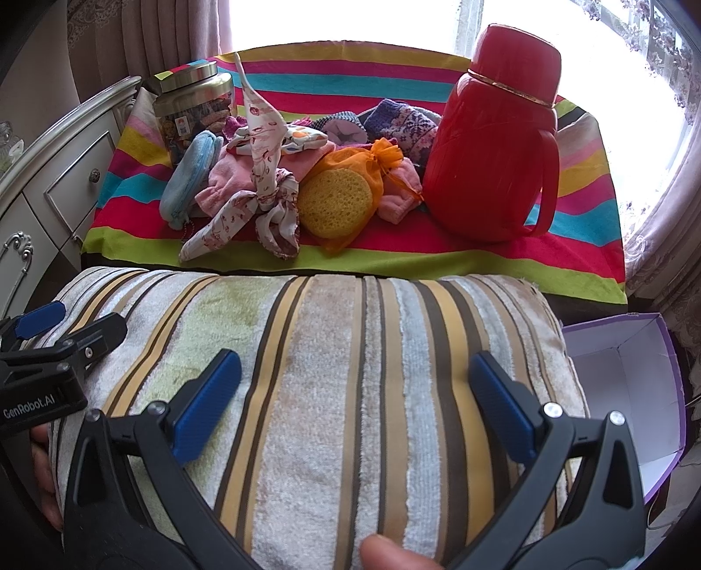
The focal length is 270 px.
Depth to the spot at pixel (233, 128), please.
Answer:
34cm
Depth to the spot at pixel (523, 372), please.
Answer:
11cm
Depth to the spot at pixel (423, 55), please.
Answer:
48cm
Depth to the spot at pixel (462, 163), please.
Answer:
22cm
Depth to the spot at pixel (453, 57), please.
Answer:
47cm
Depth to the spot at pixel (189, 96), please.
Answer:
28cm
